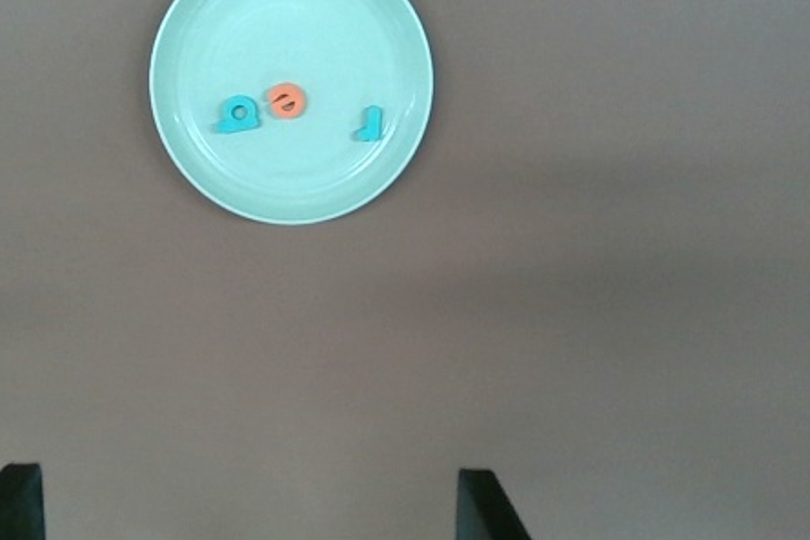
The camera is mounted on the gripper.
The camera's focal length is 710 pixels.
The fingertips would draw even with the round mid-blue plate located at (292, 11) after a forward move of 13.9 inches.
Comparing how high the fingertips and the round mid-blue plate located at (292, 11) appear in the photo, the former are lower.
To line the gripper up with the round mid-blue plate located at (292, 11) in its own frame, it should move 0.3 inches to the right and 6.8 inches up.
